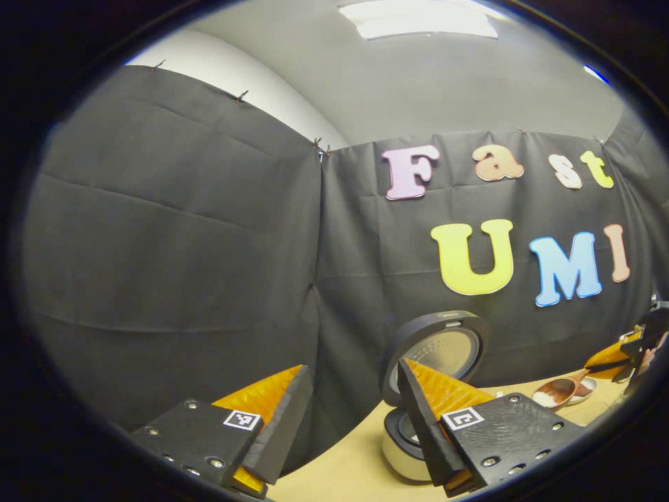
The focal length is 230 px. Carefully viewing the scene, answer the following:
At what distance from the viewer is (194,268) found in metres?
0.562

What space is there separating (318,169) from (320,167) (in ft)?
0.134

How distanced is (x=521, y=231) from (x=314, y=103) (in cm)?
320.3

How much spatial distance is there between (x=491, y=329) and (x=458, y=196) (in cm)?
65.0

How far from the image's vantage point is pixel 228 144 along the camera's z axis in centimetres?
72.2

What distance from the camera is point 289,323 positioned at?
32.78 inches

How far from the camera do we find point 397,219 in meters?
0.959

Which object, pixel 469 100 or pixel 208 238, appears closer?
pixel 208 238

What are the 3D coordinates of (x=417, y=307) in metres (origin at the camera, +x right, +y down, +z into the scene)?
(0.321, 0.252, 0.804)

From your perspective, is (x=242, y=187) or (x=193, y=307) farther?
(x=242, y=187)

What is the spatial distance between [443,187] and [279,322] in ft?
3.142

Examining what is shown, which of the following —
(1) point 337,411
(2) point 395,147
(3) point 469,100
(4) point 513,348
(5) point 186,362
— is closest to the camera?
(5) point 186,362

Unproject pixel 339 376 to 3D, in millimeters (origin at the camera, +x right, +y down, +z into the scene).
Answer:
(11, 657, 880)

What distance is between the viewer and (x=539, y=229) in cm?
61.3

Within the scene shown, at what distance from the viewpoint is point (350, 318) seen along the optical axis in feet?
3.054

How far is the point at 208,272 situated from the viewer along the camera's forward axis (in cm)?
59.8

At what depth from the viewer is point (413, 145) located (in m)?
1.036
